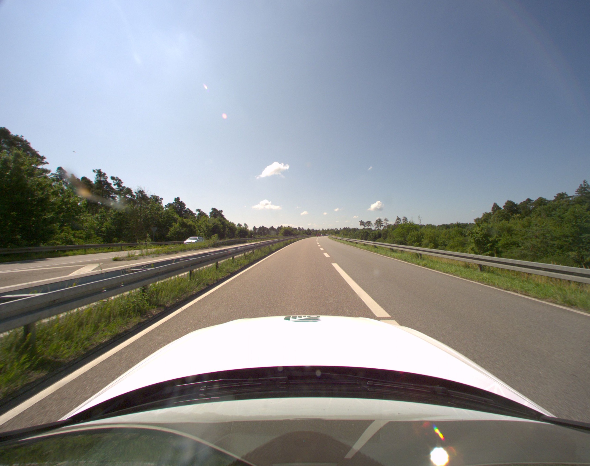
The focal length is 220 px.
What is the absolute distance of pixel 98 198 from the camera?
53.1 metres

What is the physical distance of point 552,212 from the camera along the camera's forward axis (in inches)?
1398

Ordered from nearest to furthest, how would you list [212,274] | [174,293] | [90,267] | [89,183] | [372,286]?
[174,293] → [372,286] → [212,274] → [90,267] → [89,183]

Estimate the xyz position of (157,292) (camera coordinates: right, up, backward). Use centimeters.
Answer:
(-327, -140, -511)

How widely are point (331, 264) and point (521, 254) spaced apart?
36380mm

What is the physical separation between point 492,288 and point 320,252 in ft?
40.9

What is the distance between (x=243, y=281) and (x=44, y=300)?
15.4 feet

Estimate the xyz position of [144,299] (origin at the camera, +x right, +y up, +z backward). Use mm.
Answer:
(-3098, -1339, -4418)

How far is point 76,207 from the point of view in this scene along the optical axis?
2875 centimetres

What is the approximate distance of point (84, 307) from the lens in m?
3.45

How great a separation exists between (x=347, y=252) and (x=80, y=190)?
70558 millimetres

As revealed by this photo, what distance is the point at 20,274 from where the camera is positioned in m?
8.48

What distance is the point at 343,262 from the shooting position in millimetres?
11244

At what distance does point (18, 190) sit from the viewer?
1510cm

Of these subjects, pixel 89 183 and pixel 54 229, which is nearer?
pixel 54 229

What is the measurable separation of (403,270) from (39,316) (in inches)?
379

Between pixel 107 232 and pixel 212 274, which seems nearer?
pixel 212 274

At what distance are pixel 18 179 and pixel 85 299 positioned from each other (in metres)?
20.6

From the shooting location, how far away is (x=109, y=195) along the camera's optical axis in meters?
51.0

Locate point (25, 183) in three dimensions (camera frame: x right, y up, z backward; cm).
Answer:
(-1862, 325, -1502)

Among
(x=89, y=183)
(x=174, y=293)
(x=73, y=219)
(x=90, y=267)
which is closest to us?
(x=174, y=293)

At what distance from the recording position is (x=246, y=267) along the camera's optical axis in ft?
32.7

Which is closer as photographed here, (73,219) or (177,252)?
(177,252)
